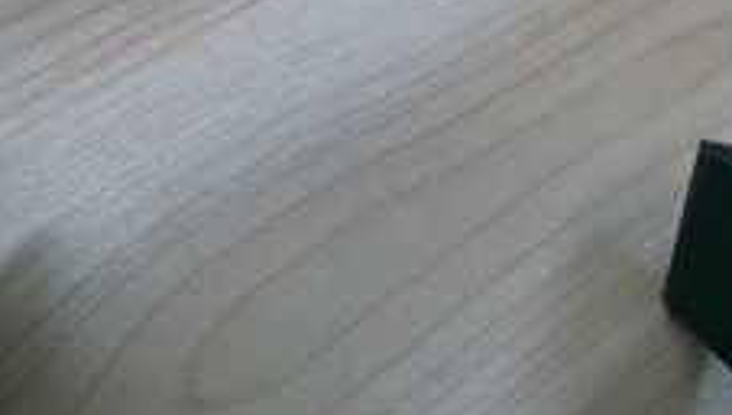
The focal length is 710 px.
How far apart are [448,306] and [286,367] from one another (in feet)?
0.077

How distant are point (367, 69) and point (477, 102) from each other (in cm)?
1.7

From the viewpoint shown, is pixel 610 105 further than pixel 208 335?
Yes

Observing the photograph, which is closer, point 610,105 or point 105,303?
point 105,303

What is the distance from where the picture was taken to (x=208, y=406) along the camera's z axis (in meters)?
0.089

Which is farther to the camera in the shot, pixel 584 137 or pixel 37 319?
pixel 584 137

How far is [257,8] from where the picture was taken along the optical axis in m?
0.111

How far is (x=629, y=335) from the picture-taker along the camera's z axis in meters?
0.100

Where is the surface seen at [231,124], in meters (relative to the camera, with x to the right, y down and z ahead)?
(-0.020, -0.012, 0.103)

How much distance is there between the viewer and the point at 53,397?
0.286 feet

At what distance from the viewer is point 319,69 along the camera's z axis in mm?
109

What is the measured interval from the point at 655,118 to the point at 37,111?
0.094m

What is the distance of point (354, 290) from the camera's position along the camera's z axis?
0.097 meters

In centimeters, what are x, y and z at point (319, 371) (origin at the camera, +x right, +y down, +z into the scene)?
(-0.6, 2.1, 9.3)

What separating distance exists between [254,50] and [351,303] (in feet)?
0.139

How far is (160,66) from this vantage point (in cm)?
10.5

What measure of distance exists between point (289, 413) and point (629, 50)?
0.253 feet

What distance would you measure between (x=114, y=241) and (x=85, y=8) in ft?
0.133

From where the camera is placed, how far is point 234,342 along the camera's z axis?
93 millimetres

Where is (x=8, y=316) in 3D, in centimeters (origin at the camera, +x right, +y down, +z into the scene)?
(-4.8, 1.5, 9.0)

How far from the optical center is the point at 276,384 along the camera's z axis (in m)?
0.092
